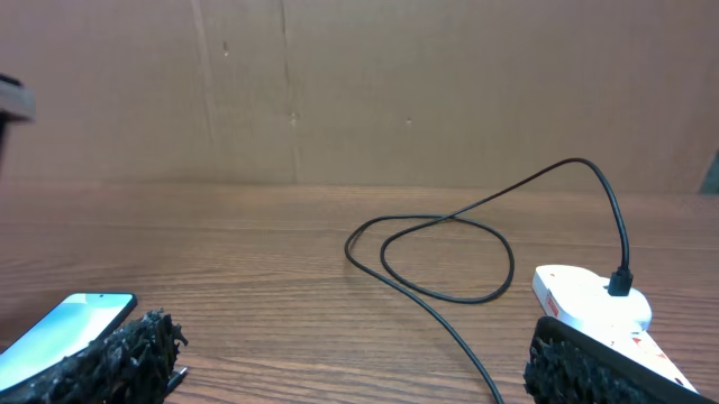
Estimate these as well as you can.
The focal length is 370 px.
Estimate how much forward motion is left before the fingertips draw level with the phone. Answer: About 198 millimeters
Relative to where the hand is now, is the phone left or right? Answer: Left
